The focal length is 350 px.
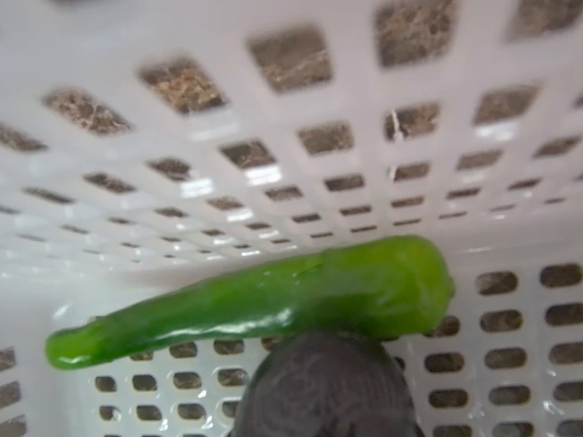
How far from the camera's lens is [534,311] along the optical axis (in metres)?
0.087

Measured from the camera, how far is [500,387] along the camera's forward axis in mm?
89

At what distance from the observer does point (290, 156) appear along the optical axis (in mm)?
49

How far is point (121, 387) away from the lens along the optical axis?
0.123 m

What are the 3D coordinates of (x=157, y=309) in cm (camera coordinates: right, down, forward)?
(-3.6, 2.3, 9.7)

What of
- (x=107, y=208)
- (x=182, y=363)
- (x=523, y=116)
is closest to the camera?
(x=523, y=116)

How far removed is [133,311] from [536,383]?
0.363ft

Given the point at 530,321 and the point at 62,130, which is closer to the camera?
the point at 62,130

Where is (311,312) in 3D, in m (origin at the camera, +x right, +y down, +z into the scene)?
(0.005, 0.021, 0.083)

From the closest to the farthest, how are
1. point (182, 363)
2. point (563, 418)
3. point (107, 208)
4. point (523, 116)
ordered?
point (523, 116) → point (107, 208) → point (563, 418) → point (182, 363)

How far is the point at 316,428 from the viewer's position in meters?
0.060

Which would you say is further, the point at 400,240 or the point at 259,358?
the point at 259,358

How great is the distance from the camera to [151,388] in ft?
0.399

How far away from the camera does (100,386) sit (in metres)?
0.129

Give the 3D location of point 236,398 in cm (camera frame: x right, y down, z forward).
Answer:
(-1.7, 5.4, 11.1)

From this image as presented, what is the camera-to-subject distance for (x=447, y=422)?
0.093 meters

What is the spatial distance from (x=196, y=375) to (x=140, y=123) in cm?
9.7

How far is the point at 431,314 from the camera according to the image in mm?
75

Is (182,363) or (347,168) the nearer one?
(347,168)

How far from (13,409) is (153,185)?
0.364 ft

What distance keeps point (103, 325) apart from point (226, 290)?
3.5 centimetres

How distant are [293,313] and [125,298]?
0.222ft

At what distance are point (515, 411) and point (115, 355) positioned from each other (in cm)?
11.0
